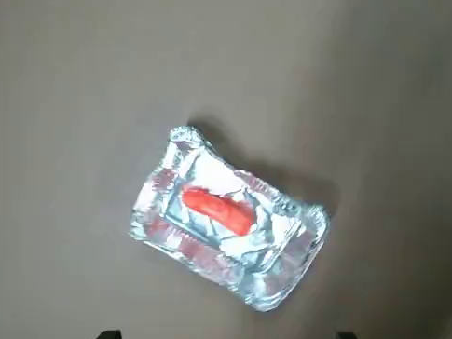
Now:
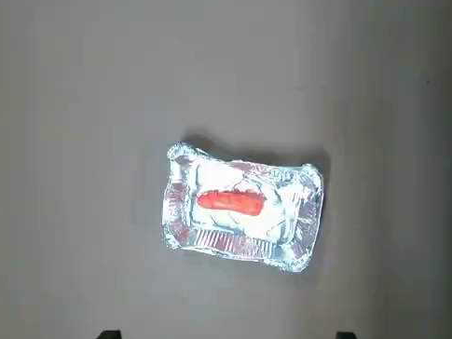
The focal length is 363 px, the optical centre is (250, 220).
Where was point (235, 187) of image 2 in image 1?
[228, 195]
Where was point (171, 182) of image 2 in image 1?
[162, 165]
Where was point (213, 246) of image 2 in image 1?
[182, 250]
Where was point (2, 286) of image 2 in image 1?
out of view
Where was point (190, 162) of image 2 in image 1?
[190, 149]
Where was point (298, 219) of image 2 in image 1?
[283, 253]
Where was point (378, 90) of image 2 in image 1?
[414, 154]
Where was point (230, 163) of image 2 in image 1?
[237, 171]
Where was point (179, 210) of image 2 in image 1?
[158, 198]
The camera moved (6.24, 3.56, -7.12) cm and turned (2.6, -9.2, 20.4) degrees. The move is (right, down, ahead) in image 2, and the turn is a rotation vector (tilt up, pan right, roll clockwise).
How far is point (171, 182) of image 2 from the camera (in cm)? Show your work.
Same point in image 1: (162, 165)
Lens distortion: small
Corrected for the turn = (162, 165) rotated by (-2.6, 9.2, -20.4) degrees = (211, 206)
Parallax in x = 211 - 171 = 40 px
Pixels from centre = 211 - 250 = -39 px
Depth = (focal length * move right - pixels from centre * move ahead) / parallax = (363 * 6.24 - (-39) * (-7.12)) / 40 = (2265.12 - 277.68) / 40 = 1987.44 / 40 = 49.7 cm
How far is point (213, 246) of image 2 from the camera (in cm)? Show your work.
Same point in image 1: (182, 250)
Lens distortion: small
Corrected for the turn = (182, 250) rotated by (-2.6, 9.2, -20.4) degrees = (257, 277)
Parallax in x = 257 - 213 = 44 px
Pixels from centre = 257 - 250 = 7 px
Depth = (focal length * move right - pixels from centre * move ahead) / parallax = (363 * 6.24 - 7 * (-7.12)) / 44 = (2265.12 - (-49.84)) / 44 = 2314.96 / 44 = 52.6 cm
